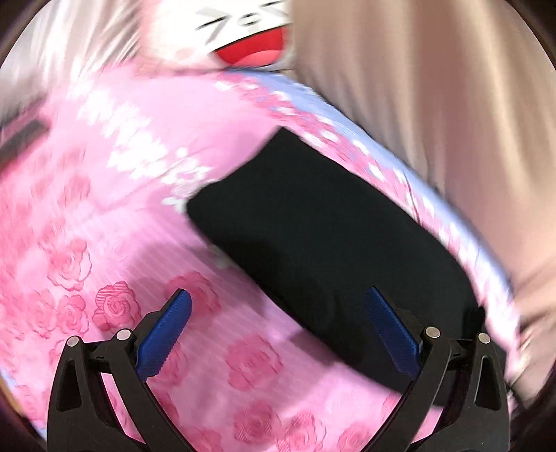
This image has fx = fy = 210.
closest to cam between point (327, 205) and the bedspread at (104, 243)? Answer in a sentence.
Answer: The bedspread at (104, 243) is in front.
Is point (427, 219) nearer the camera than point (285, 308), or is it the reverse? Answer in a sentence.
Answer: I'd say point (285, 308).
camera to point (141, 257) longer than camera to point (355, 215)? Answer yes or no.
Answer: no
